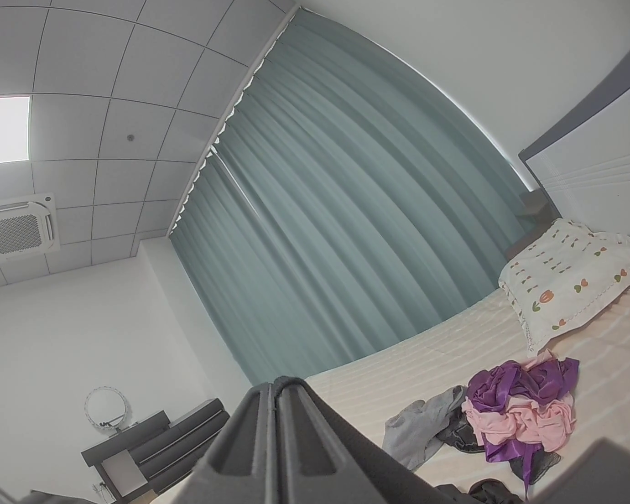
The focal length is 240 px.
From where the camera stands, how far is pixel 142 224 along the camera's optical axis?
2.57 metres

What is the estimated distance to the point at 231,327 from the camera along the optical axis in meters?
2.73

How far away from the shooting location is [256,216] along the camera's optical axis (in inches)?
86.33

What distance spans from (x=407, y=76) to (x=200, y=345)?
3358 millimetres

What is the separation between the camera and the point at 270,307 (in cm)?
231.2

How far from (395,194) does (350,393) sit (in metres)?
1.24

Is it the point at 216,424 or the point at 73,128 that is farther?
the point at 216,424

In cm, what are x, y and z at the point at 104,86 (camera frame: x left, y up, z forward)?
(146.4, 126.8, 107.9)

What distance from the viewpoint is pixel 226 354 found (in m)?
2.77

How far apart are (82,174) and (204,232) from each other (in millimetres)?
1514

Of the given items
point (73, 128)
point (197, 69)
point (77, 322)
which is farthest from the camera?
point (77, 322)

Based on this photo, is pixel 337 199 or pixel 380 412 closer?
pixel 380 412

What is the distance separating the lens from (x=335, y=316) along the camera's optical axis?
1951 mm

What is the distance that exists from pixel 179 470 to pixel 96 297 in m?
2.37

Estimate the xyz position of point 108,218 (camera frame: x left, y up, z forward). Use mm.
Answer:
(2352, 422, 2069)

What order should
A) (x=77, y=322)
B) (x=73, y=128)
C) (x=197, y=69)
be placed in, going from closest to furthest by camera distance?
(x=73, y=128)
(x=197, y=69)
(x=77, y=322)

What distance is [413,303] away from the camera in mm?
1615

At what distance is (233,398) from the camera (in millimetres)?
2477

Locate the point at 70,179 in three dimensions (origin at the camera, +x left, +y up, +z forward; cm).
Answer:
(216.9, 71.0, 137.5)

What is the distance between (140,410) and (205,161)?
3.06m

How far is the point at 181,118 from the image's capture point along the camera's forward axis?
71.83 inches

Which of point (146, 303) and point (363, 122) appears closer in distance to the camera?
point (363, 122)

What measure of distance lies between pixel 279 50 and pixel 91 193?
2.29 meters
